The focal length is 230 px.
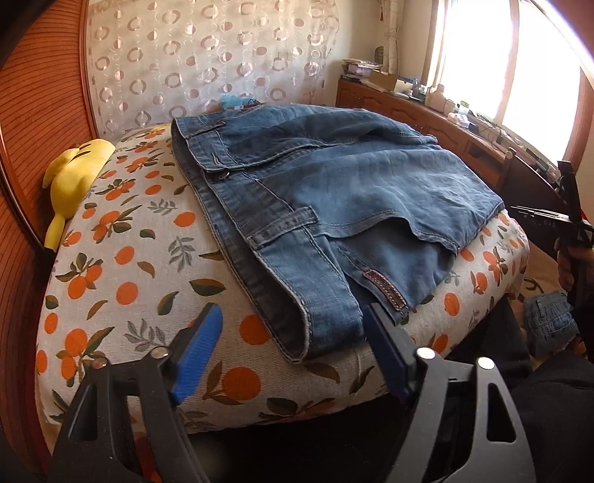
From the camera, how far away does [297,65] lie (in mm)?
1578

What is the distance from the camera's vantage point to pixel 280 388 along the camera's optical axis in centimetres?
11.2

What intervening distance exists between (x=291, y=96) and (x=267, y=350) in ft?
7.31

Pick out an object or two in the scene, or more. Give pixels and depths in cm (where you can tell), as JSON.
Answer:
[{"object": "yellow plush toy", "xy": [74, 174]}, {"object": "wooden panel", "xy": [33, 111]}, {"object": "orange-print bed cover", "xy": [130, 260], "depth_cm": 15.7}]

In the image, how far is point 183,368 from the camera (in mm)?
65

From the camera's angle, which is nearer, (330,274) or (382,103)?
(330,274)

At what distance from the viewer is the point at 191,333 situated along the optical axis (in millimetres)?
83

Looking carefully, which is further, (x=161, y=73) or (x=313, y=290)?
(x=161, y=73)

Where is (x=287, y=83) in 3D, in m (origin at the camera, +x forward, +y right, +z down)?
(1.689, -0.031, -1.511)

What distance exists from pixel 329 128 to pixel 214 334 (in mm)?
293

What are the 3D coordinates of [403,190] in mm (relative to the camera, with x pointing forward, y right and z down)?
(239, 133, -68)

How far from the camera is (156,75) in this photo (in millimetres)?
1247

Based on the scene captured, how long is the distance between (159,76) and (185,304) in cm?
213.2

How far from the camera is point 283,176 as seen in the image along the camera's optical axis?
0.672 feet

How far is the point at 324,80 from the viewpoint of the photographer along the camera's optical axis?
1734mm

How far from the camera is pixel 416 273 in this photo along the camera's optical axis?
15.6 cm

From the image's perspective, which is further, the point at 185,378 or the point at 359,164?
the point at 359,164

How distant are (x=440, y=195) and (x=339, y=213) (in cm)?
16.1
